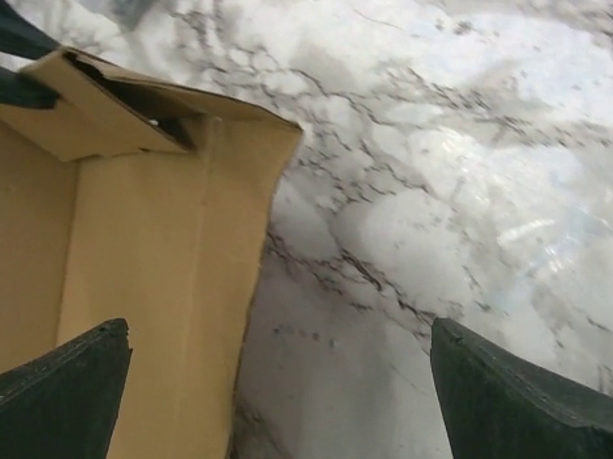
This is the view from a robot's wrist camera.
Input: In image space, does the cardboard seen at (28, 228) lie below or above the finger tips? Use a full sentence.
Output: In the image, the cardboard seen at (28, 228) is above the finger tips.
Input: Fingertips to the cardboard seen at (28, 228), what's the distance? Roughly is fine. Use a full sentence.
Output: Distance from the claw tips to the cardboard is estimated at 23 cm.
